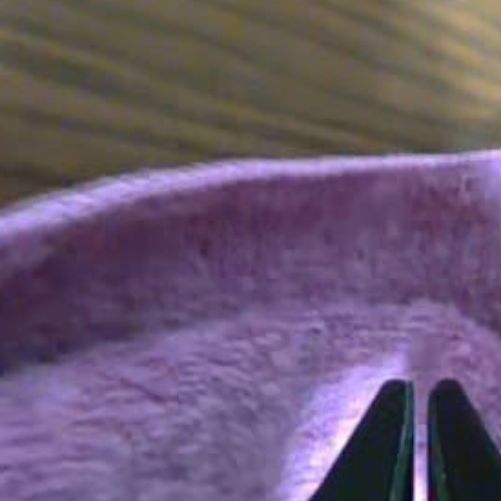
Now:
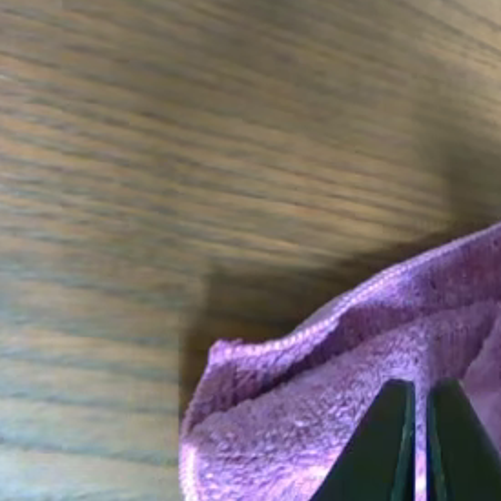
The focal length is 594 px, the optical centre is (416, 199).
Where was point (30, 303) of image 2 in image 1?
out of view
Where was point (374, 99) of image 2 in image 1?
out of view
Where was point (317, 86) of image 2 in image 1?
out of view
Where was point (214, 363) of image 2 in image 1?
out of view
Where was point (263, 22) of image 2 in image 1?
out of view
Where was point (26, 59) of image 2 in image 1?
out of view
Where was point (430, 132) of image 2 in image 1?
out of view
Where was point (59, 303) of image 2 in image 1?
out of view
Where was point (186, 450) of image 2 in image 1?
out of view
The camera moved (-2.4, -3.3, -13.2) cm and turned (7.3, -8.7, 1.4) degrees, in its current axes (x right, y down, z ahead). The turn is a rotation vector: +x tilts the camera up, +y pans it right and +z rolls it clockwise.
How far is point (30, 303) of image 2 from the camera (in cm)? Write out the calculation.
In image 1: out of view, so can't triangulate
Depth ≈ 16.7 cm
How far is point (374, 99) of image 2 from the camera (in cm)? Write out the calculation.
In image 1: out of view, so can't triangulate
Depth ≈ 22.6 cm
